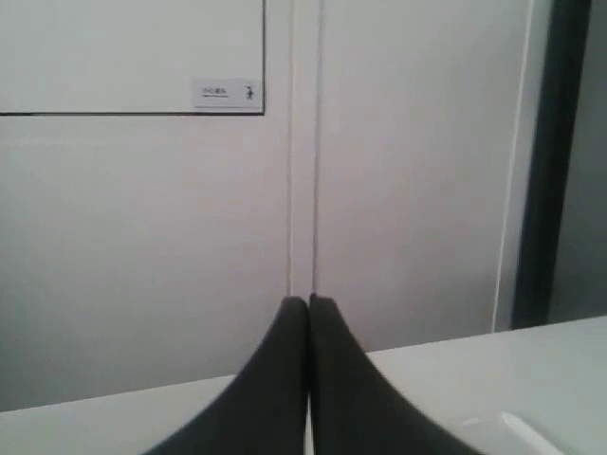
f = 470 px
From where the picture was taken, the spot at 458,70 is about 115.0 centimetres away.
The spot at 164,249 has a depth from the camera of 105.5 centimetres.
The spot at 366,140 sits 112.7 centimetres from the camera.
